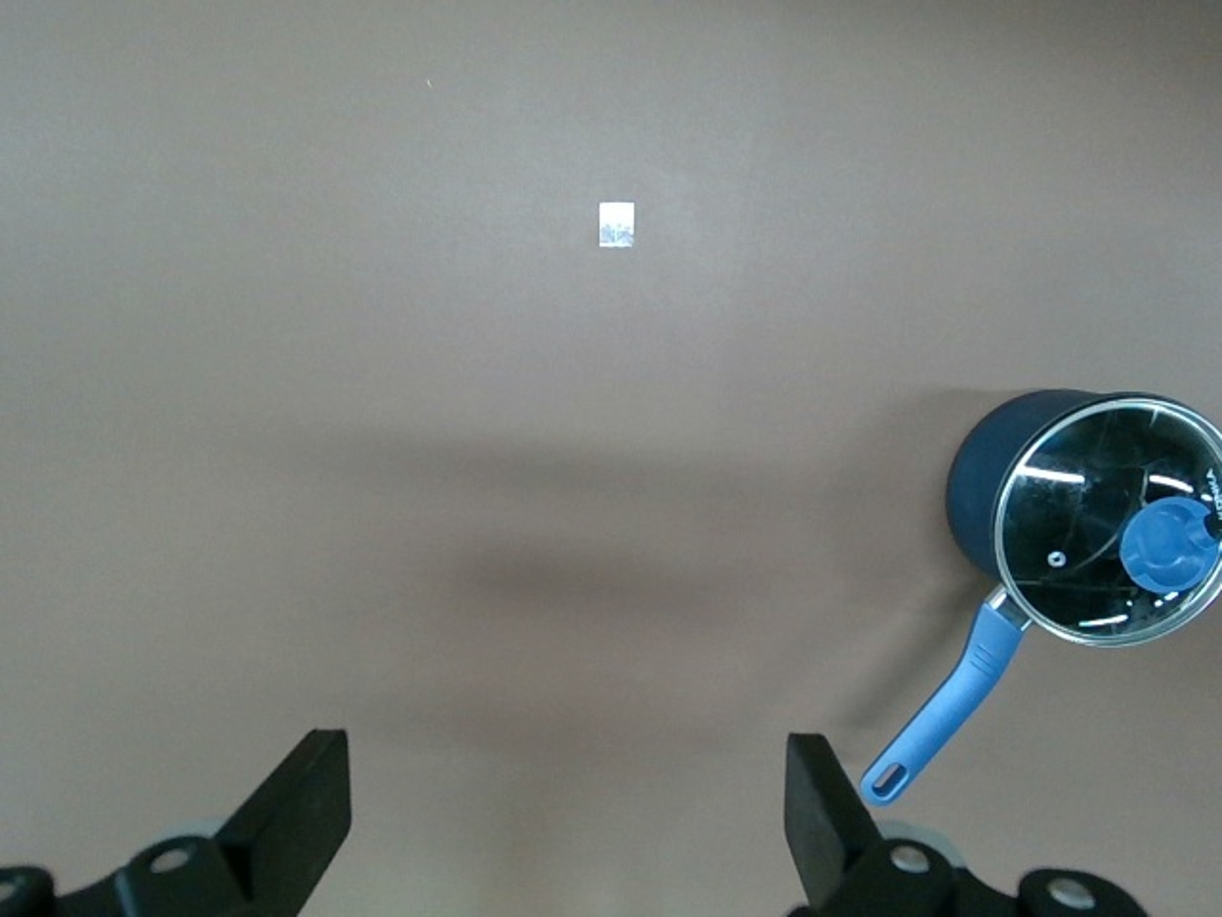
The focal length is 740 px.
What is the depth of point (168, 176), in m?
0.518
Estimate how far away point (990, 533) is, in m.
0.502
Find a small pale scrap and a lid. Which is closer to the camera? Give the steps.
Small pale scrap: at (617, 218), depth ≈ 52.9 cm
Lid: at (1110, 507), depth ≈ 47.4 cm
Compare the depths: 47.4 < 52.9
Closer: lid
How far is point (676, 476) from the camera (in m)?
0.567
